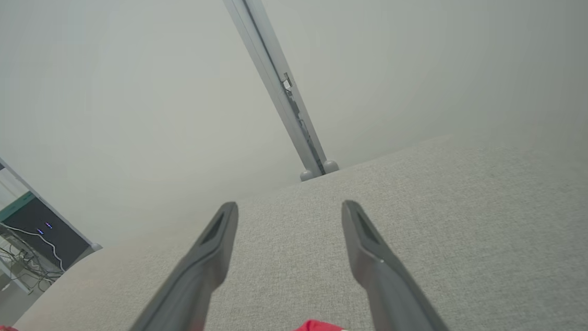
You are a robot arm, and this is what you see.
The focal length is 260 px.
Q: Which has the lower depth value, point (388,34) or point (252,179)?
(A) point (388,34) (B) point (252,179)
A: A
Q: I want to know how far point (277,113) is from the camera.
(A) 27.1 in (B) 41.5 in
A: A
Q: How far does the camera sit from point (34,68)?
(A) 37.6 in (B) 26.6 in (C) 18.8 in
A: B
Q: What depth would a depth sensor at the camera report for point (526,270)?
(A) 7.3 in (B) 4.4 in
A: A
